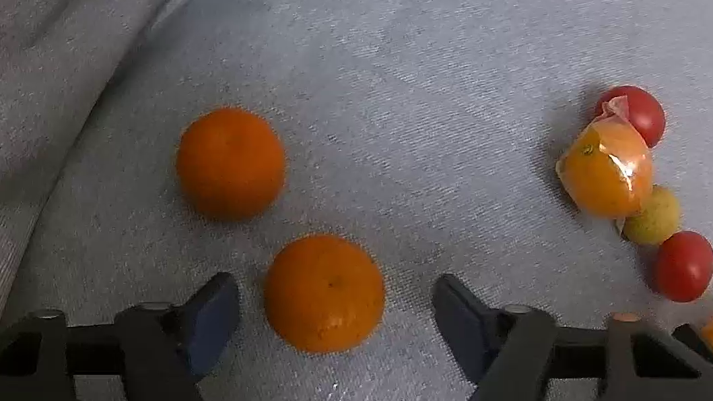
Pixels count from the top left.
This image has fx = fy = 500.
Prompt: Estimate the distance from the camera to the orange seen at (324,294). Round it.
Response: 14 centimeters

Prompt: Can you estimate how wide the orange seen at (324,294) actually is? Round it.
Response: 4 centimeters

